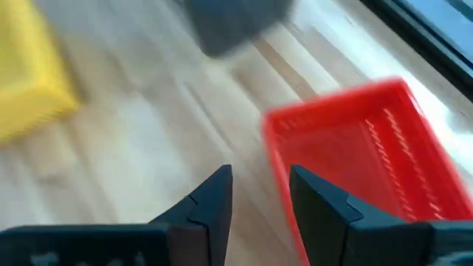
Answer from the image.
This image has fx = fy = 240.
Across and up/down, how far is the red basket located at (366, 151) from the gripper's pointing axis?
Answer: Right: 0.113 m, down: 0.041 m.
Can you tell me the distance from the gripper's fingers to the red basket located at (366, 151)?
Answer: 0.166 m.
